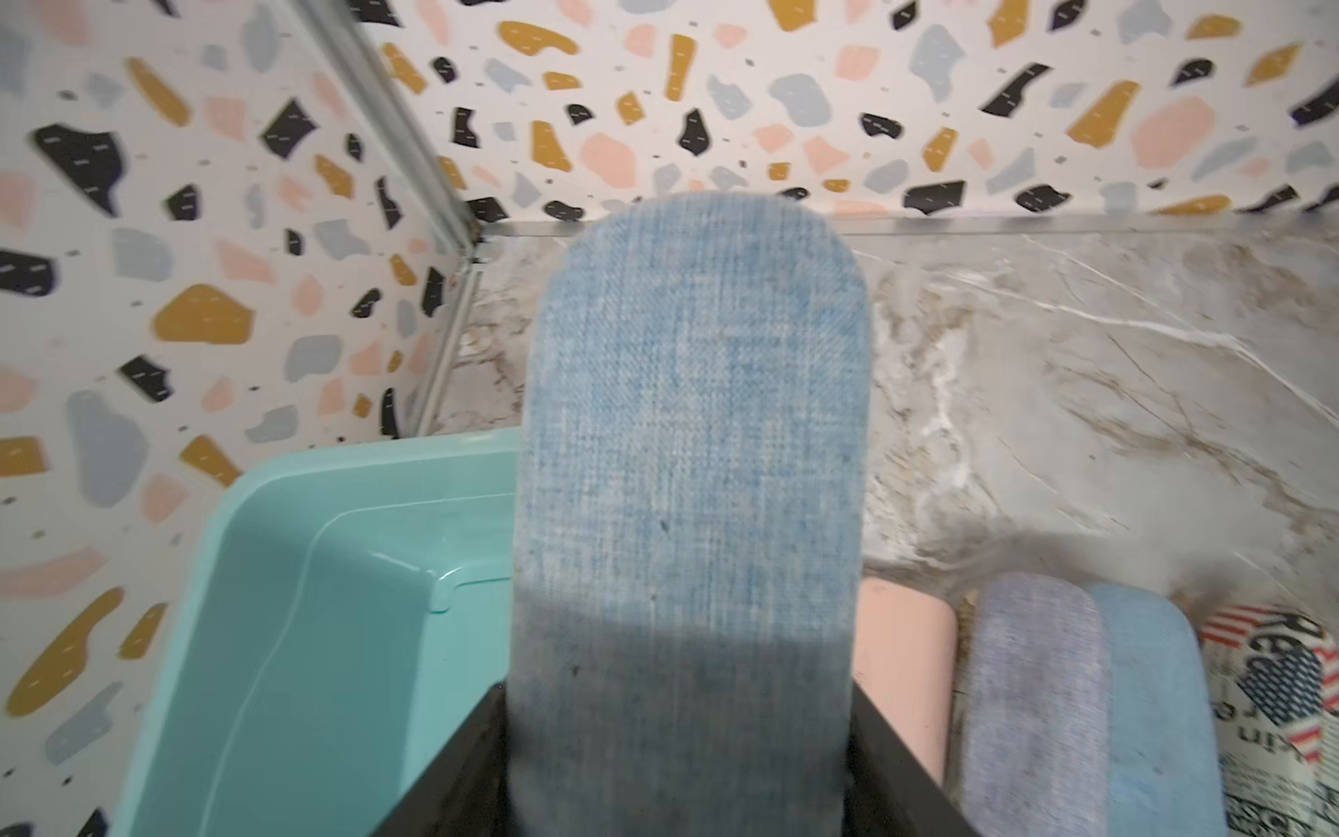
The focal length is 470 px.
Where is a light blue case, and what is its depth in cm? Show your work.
Pixel: (696, 434)
Edges: (516, 509), (861, 527)
Apparent size = sqrt((861 - 516)**2 + (527 - 509)**2) = 345 px
Real size ~ 5.4 cm
Depth = focal length * real size / apparent size = 470 * 5.4 / 345 = 7.4 cm
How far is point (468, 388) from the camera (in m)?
0.461
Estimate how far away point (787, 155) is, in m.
0.453
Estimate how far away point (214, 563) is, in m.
0.233
